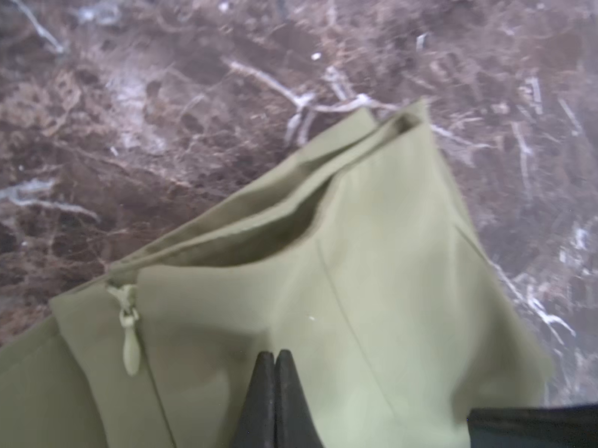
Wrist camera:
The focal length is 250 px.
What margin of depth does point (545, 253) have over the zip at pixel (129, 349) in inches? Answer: 6.8 in
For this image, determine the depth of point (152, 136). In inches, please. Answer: 4.0 in
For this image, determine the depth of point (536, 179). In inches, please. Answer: 10.4 in
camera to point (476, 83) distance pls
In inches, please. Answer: 9.1 in
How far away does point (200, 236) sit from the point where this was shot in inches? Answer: 4.0 in
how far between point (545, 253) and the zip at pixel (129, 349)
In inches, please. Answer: 13.2 in
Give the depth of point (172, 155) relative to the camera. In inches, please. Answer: 4.1 in
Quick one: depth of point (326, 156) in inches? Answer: 5.5 in
